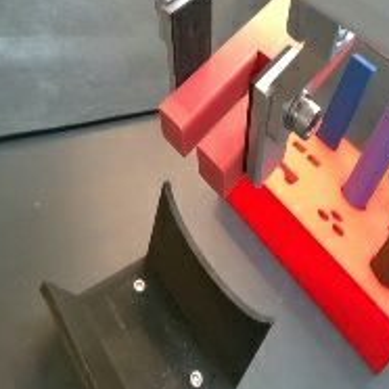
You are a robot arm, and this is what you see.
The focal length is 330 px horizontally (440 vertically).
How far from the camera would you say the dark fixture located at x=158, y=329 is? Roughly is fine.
11 inches

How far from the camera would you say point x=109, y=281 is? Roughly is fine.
11 inches

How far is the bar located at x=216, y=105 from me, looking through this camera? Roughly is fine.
6 inches

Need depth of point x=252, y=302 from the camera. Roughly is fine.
13 inches

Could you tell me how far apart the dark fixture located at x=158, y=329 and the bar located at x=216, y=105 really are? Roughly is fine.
7 inches

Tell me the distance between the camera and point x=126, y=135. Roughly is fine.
17 inches

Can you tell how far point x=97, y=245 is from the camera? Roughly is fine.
12 inches

